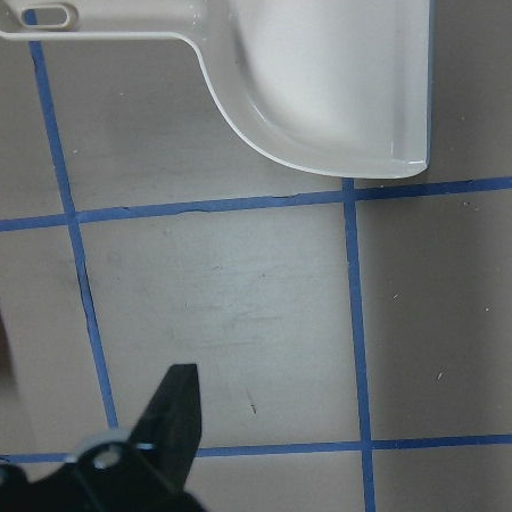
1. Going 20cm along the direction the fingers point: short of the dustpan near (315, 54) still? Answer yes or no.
yes
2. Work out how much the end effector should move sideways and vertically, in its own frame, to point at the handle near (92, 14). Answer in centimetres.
16.2cm left, then 14.0cm up
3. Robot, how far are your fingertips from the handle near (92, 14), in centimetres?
29.9cm
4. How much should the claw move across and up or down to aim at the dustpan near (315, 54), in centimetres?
2.2cm left, then 12.4cm up
